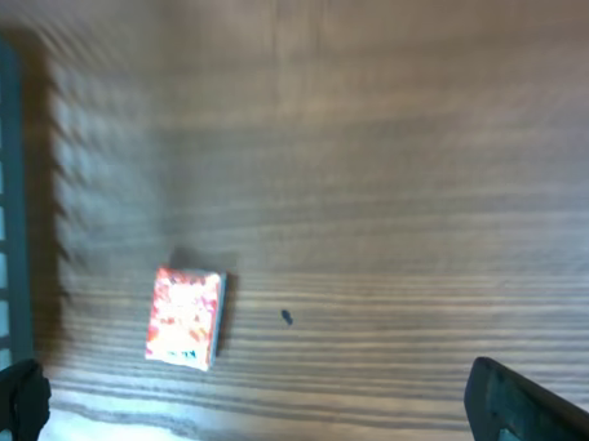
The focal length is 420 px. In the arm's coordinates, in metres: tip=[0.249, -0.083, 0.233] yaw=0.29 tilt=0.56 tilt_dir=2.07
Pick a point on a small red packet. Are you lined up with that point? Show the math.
Small red packet: at (189, 290)
Spot straight below the gripper: (294, 301)
Error right in the image ≈ -0.077 m
Error up in the image ≈ 0.008 m
Image right, in the arm's axes = (cos(yaw), sin(yaw)) = (cos(0.29), sin(0.29)) = (0.958, 0.286)
Image up, in the arm's axes = (-sin(yaw), cos(yaw)) = (-0.286, 0.958)
Move = error right × image right + error up × image up = -0.077 × (0.958, 0.286) + 0.008 × (-0.286, 0.958) = (-0.076, -0.014) m
New position = tip + move = (0.249, -0.083) + (-0.076, -0.014) = (0.173, -0.097) m
Length of the move = √((-0.076)² + (-0.014)²) = 0.077 m
Lined up (within 0.02 m)? 0.077 ≥ 0.02, so no
